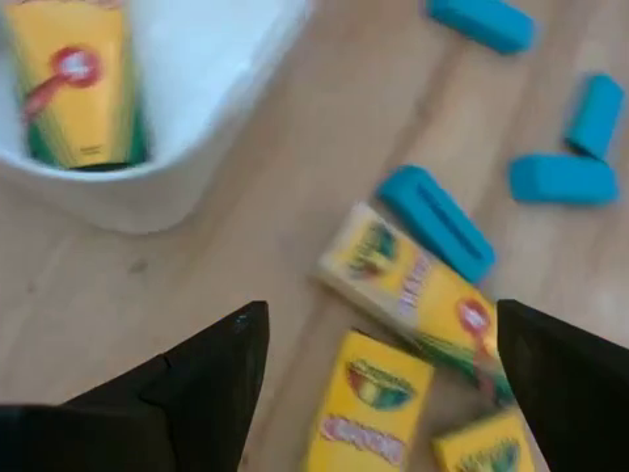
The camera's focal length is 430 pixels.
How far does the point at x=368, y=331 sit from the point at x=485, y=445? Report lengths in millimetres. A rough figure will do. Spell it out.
sixty-one millimetres

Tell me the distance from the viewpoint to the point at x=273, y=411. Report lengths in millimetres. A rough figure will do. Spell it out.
one hundred forty-seven millimetres

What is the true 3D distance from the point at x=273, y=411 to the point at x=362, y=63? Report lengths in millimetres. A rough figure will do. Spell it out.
one hundred forty-nine millimetres

